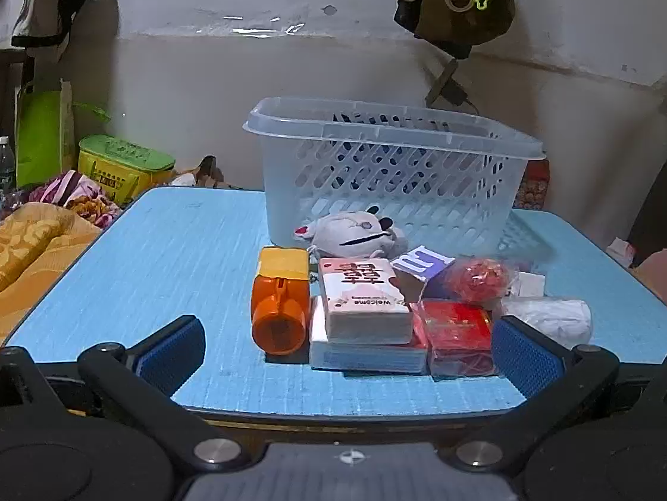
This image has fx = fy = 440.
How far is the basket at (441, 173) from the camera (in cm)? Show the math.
True size ≈ 24.2 cm
Edge pixels: (263, 170), (519, 183)
Size in the image = √((519 − 263)² + (183 − 170)²) = 256 px
Depth = focal length × true size / size in the image = 440 × 24.2 / 256 = 41.6 cm
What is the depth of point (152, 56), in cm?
111.2
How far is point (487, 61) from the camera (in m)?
1.129
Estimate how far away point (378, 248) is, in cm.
35.0
